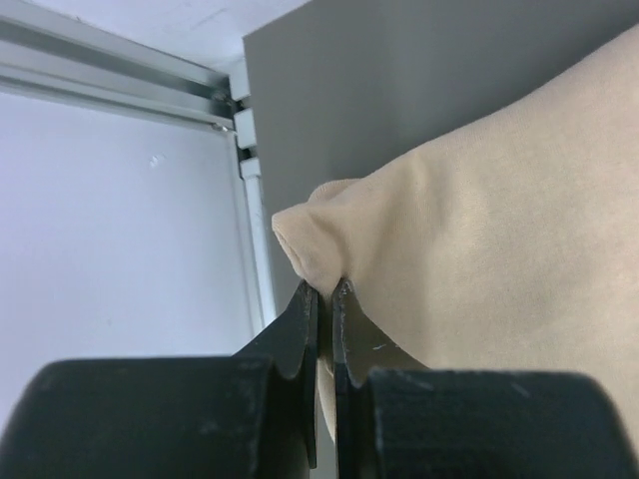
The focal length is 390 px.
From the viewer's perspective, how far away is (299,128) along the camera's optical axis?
19.4 centimetres

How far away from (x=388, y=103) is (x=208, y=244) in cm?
14.4

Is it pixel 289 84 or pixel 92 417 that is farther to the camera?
pixel 289 84

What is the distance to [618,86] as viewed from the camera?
0.118 metres

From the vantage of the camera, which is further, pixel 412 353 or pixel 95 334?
pixel 95 334

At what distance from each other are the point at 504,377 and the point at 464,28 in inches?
6.03

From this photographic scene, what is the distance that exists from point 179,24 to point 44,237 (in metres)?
0.123

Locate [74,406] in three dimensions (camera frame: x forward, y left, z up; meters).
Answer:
(0.032, 0.021, -0.014)

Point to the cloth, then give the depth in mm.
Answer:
[479,229], 141 mm

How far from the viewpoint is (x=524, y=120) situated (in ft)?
0.433

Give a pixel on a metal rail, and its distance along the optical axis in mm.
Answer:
(248,130), 231 mm

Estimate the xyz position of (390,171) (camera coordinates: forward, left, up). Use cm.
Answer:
(14.8, -2.5, 2.6)

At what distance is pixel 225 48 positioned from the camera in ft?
0.721

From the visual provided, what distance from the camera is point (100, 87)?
0.197 metres

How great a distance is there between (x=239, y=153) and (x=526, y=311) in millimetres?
183

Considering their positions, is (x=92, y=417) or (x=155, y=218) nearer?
(x=92, y=417)

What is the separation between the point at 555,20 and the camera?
5.21 inches

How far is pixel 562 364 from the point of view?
0.132 meters

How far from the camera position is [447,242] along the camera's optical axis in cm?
14.7
